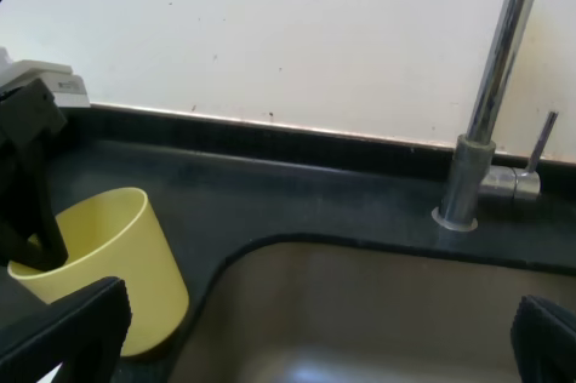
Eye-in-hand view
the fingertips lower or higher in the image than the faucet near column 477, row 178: lower
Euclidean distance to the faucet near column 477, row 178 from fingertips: 36 centimeters
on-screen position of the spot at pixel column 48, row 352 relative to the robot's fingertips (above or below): below
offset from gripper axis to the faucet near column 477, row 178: 16 centimeters to the right; 13 centimeters down
